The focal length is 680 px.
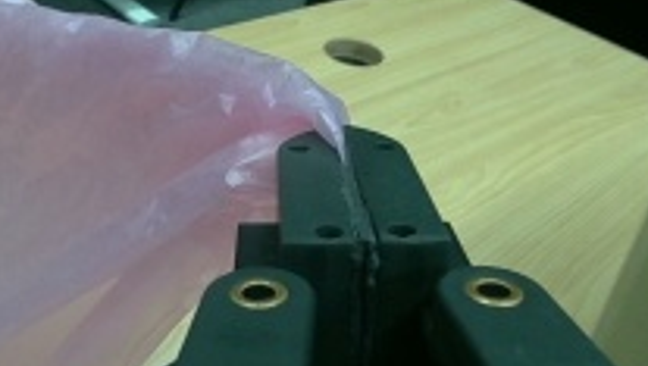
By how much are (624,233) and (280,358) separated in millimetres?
405

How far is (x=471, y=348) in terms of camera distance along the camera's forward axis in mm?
68

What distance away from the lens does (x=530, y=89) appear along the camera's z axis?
0.56 m

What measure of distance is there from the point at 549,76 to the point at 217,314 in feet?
1.84

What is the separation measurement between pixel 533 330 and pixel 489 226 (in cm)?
34.4

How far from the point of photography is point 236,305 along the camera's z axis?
0.238ft

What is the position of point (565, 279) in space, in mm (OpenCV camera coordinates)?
(131, 53, 379)

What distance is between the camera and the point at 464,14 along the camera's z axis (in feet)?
2.19

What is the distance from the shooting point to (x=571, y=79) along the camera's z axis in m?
0.58

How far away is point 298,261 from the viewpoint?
82 mm

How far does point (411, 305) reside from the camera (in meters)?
0.09

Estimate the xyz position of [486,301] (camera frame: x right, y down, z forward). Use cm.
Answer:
(1.7, 1.3, 7.5)

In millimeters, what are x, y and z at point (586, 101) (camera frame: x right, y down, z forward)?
(210, -65, 557)

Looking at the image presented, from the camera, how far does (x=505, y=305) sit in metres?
0.07

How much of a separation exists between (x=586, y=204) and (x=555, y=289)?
92mm

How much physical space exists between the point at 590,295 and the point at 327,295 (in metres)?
0.33

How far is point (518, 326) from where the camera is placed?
7.0 centimetres
